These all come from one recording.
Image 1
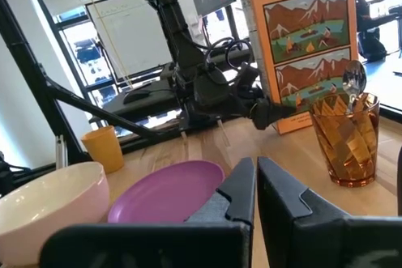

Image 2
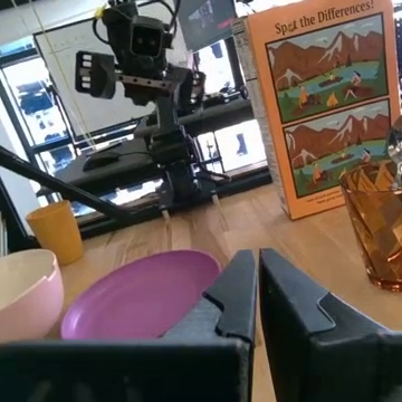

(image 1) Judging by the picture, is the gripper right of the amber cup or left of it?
left
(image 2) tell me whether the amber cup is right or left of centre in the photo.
right
